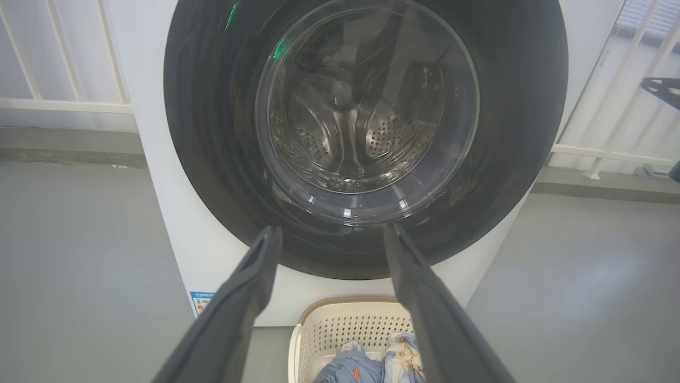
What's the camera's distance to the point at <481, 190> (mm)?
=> Seen from the camera, the point at <481, 190> lies at a depth of 368 millimeters.
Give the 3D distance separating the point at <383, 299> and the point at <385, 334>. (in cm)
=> The estimated distance from the point at <385, 334> to the point at <383, 299> is 8.2 centimeters.
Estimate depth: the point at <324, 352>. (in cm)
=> From where the picture was taken, the point at <324, 352> is about 51.5 centimeters away.
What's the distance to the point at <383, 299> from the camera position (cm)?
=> The camera is separated from the point at <383, 299> by 51.4 centimeters.
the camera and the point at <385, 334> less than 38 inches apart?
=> yes
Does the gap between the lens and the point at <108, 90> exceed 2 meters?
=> no
